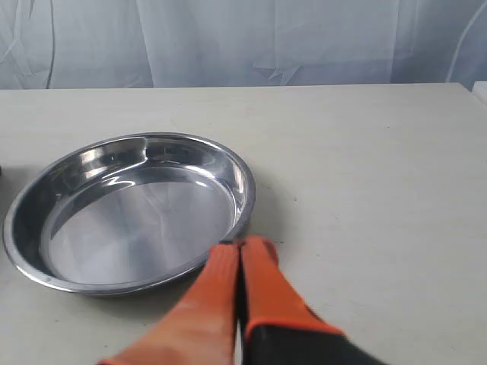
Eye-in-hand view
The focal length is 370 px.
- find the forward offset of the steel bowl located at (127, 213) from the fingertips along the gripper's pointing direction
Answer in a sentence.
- Only counting the approach direction, the steel bowl located at (127, 213) is forward of the fingertip plane by 0.261 metres.
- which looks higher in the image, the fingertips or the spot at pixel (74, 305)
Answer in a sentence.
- In the image, the fingertips appear higher than the spot at pixel (74, 305).
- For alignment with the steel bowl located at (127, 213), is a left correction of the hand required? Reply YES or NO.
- YES.
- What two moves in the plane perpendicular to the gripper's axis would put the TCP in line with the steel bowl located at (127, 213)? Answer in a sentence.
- The in-plane displacement from the gripper axis to the steel bowl located at (127, 213) amounts to 0.120 metres to the left and 0.117 metres down.
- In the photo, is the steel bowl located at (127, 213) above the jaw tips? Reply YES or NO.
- YES.
